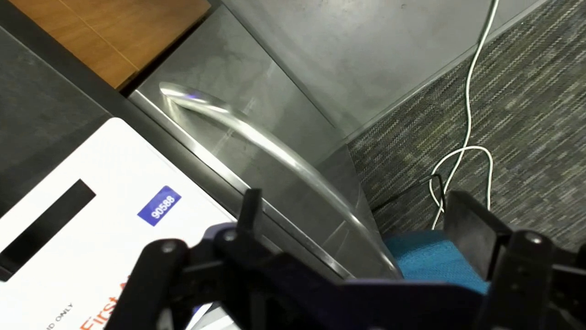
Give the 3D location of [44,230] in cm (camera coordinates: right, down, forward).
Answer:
(-20.7, 5.4, 27.9)

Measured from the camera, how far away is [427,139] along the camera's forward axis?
4.475 feet

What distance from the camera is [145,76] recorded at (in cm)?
45.1

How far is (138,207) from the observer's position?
0.301 meters

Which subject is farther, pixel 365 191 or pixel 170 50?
pixel 365 191

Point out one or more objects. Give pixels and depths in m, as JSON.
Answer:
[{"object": "blue tag", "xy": [159, 206], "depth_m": 0.309}]

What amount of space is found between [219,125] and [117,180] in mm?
155

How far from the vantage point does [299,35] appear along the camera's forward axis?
1.102 meters

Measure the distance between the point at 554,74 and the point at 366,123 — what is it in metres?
0.707

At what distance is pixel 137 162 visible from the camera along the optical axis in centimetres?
29.8

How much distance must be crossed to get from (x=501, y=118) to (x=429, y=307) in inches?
58.67

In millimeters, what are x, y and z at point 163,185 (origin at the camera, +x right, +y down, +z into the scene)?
(-120, 19, 308)

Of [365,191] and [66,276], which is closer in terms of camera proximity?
[66,276]

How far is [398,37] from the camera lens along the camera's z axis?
1128 mm

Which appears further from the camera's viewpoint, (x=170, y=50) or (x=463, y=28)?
(x=463, y=28)

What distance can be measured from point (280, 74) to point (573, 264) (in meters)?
0.980

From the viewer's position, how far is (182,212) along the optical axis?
12.59 inches

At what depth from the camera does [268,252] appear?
10.4cm
